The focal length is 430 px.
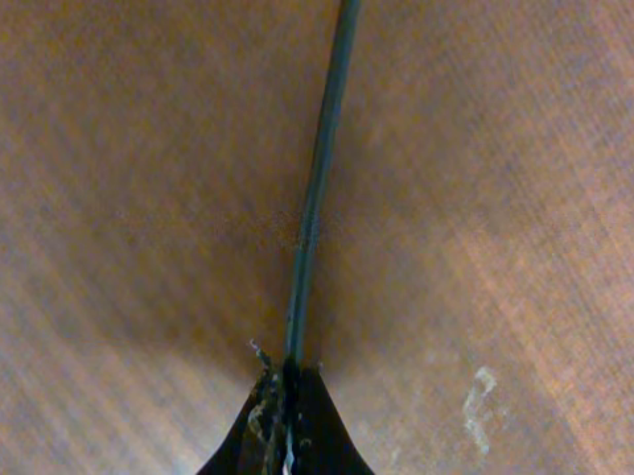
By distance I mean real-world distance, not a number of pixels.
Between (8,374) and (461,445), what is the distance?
106mm

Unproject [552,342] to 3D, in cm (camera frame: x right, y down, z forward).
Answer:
(5.8, 2.6, 10.7)

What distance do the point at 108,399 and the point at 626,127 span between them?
0.138 m

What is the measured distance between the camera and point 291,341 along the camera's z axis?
98 millimetres

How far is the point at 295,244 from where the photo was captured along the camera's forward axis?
0.097 metres

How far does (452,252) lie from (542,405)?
0.149 feet

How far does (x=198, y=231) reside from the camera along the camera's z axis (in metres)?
0.094

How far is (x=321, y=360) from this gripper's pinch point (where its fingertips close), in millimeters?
9

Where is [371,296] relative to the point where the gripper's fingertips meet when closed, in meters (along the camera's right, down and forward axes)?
(0.018, -0.020, 0.005)

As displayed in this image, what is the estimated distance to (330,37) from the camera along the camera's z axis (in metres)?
0.096

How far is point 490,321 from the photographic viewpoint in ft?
0.344

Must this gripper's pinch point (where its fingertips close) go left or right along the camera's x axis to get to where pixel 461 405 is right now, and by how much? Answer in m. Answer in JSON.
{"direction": "right", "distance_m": 0.040}

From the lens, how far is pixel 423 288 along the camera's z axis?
10.2cm

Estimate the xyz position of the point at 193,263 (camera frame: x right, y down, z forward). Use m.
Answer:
(-0.028, 0.006, 0.094)

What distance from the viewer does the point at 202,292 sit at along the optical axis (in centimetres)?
9.5

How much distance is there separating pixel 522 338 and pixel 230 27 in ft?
0.327

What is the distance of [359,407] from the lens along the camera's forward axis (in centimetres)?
10.2

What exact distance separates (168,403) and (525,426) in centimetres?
8.7

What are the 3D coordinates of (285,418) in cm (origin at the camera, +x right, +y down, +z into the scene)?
(-0.5, 3.1, 7.3)

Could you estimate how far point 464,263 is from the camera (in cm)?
10.3
